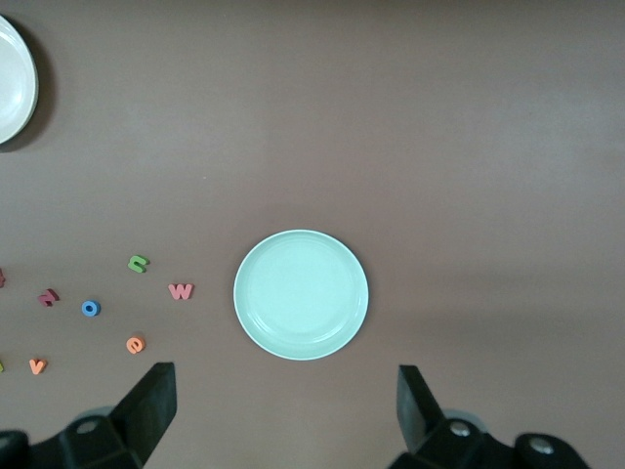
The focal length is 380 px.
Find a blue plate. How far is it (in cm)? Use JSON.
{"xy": [300, 283], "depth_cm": 57.1}
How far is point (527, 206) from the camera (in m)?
0.542
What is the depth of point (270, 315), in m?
0.579
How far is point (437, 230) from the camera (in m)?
0.554
